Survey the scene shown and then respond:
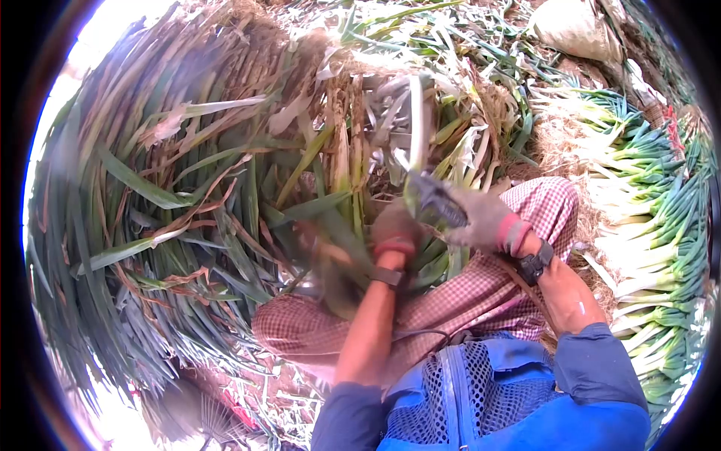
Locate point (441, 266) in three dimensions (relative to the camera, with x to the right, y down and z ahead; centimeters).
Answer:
(14.3, 8.4, 49.0)

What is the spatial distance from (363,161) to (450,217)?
0.935 feet

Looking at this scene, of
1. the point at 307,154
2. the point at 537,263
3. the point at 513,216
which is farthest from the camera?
the point at 307,154

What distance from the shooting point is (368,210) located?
548 millimetres

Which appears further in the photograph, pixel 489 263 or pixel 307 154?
pixel 307 154

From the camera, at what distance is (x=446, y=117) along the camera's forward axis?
0.611m

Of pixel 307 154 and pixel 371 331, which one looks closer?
pixel 371 331

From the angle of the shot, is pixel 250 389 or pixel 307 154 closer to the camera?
pixel 307 154

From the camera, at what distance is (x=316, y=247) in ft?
1.711

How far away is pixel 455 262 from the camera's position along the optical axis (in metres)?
0.457

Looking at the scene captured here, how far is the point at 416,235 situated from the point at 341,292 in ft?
0.631

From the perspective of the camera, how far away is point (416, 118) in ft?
1.608

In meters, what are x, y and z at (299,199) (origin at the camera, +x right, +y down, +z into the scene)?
(-0.190, -0.073, 0.550)

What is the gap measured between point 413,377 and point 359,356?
0.084m

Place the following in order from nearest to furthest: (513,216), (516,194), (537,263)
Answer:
1. (537,263)
2. (513,216)
3. (516,194)

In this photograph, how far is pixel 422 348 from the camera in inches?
13.19

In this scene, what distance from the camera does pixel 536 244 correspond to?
26.5 centimetres

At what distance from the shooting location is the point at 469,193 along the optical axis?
1.081 feet

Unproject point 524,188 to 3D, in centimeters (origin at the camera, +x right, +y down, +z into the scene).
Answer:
(32.7, -8.8, 42.5)

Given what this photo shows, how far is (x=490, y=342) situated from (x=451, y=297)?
11.6 centimetres

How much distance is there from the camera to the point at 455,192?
344mm

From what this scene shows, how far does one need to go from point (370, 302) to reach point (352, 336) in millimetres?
60

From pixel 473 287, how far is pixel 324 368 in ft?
1.004
